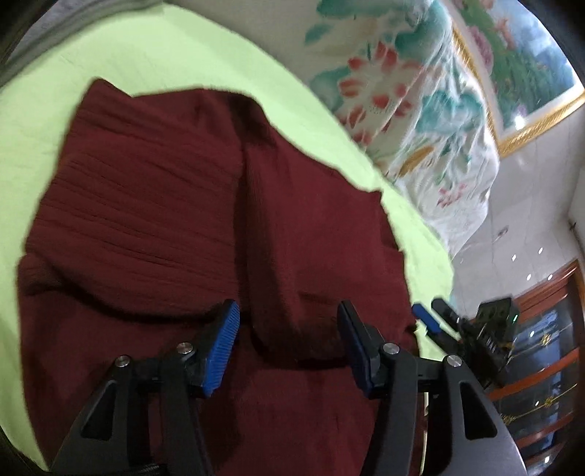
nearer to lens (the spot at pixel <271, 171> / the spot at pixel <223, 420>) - The spot at pixel <223, 420>.
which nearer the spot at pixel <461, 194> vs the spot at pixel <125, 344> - The spot at pixel <125, 344>.
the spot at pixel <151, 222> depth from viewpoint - 12 cm.
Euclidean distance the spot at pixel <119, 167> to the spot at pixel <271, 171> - 12 cm.
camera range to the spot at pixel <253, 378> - 13 cm.
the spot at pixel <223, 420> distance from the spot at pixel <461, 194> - 85 cm.
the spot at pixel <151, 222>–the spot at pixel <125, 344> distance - 7 cm.
